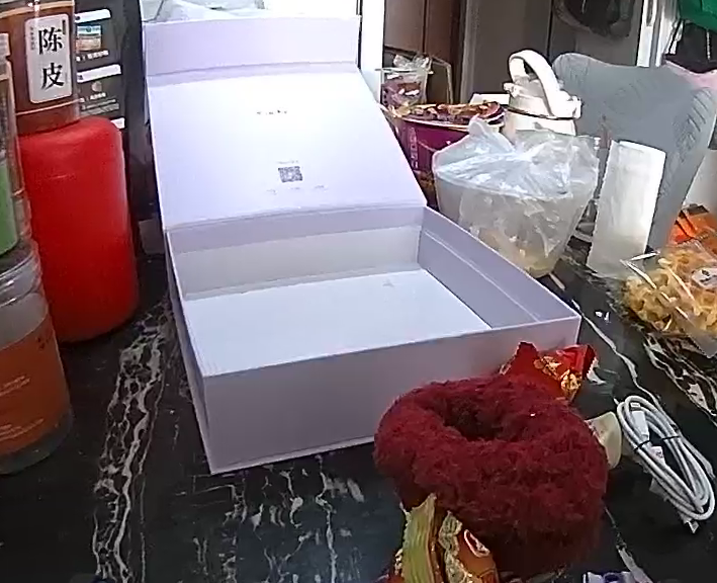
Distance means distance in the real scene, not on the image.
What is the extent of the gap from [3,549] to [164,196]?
0.311 meters

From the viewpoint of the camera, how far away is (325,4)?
44.66 inches

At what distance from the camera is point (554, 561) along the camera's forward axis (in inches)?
6.97

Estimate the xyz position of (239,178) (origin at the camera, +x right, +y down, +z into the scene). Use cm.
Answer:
(-9.9, -9.6, 51.1)

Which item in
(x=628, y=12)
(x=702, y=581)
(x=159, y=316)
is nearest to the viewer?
(x=702, y=581)

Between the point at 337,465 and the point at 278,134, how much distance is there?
0.342m

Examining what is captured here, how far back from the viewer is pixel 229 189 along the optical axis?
0.502 m

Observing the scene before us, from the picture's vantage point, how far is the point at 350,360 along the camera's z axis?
0.308 metres

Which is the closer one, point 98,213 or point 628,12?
point 98,213

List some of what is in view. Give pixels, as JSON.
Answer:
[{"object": "open white box", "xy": [363, 332]}]

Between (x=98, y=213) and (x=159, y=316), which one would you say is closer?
(x=98, y=213)

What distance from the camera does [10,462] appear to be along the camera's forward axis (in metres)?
0.293

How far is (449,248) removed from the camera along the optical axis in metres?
0.501

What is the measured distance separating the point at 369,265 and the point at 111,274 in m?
0.218

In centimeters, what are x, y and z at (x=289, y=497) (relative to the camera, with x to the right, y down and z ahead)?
(-3.4, 10.0, 29.1)

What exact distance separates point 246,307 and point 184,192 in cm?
11.2

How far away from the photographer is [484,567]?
15.8 cm

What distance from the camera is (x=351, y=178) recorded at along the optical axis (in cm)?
53.5
